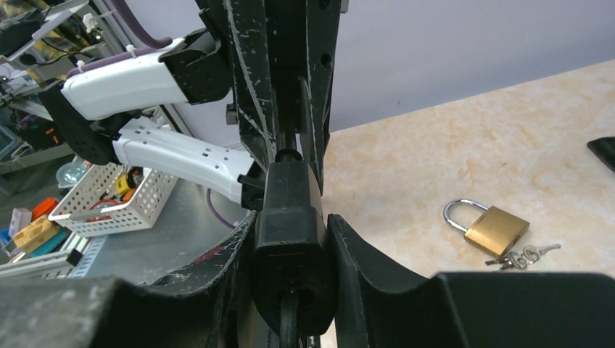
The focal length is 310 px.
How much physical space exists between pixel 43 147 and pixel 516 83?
11.233 ft

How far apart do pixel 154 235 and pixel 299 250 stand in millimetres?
625

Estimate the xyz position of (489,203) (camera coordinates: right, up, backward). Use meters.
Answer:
(0.267, -0.040, -0.457)

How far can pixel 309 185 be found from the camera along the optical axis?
12.3 centimetres

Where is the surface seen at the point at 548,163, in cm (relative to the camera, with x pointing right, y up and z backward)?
(36.8, 2.0, -47.4)

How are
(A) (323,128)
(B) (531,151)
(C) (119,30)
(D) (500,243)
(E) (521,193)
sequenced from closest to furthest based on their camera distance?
1. (A) (323,128)
2. (D) (500,243)
3. (E) (521,193)
4. (B) (531,151)
5. (C) (119,30)

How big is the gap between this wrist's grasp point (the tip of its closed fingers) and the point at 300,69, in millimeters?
104

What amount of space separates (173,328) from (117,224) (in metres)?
0.70

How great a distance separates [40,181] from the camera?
2580 mm

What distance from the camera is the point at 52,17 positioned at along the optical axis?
0.54 meters

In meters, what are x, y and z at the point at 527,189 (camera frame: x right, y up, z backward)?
(0.321, -0.019, -0.454)

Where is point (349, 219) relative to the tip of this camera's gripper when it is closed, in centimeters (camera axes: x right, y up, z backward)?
(7.4, -5.1, -37.1)

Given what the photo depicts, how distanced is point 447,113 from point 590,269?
36.6cm

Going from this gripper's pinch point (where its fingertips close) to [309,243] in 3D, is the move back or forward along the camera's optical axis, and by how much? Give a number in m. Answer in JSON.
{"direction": "back", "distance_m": 0.054}

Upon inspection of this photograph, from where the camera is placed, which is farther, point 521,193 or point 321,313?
point 521,193

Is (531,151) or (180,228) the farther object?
(180,228)

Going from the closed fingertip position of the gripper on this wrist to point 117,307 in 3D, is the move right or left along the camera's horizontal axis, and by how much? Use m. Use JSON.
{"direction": "left", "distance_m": 0.018}

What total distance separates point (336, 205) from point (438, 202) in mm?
167

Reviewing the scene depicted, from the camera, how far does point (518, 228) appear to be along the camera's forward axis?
0.40 meters

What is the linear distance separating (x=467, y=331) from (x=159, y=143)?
46.5 cm

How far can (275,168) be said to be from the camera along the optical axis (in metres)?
0.14

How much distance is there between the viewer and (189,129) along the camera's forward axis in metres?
0.77

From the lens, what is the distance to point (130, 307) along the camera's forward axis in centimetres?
3.8

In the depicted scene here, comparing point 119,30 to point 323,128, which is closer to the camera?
point 323,128

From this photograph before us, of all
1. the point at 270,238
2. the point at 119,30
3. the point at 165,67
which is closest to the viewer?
the point at 270,238

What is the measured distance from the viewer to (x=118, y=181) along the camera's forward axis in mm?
770

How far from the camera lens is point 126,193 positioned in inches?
29.41
